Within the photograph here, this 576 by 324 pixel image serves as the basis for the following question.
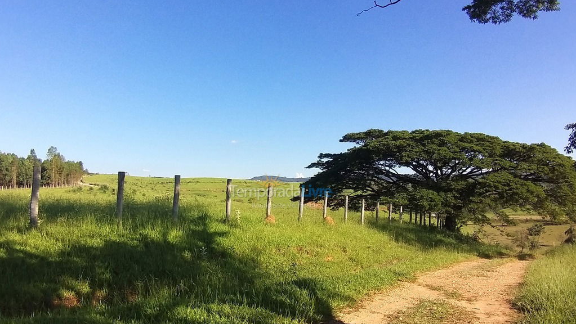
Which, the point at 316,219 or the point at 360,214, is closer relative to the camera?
the point at 316,219

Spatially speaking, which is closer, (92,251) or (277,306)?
(277,306)

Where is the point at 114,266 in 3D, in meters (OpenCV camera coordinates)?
(-3.11, 1.88, 6.21)

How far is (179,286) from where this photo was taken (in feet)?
19.2

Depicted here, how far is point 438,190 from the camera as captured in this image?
67.7 ft

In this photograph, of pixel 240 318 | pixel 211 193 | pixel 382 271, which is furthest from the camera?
pixel 211 193

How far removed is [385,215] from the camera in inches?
1152

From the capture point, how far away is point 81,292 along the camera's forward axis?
18.0 ft

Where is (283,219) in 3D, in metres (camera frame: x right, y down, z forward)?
(-0.16, 1.95, 11.85)

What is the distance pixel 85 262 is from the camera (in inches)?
239

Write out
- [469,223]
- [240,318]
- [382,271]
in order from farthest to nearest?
1. [469,223]
2. [382,271]
3. [240,318]

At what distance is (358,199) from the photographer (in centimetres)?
2451

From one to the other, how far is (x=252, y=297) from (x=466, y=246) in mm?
15429

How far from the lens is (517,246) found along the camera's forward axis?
23.7 meters

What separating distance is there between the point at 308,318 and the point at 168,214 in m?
5.60

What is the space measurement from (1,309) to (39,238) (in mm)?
1998

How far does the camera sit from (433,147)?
20.8 m

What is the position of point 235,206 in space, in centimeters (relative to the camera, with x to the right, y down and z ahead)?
(-223, 189, 1480)

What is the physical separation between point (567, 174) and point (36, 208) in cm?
2487

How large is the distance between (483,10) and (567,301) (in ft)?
15.9

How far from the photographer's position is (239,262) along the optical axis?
740 cm

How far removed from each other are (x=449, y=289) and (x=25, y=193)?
60.4 feet

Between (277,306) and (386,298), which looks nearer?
(277,306)
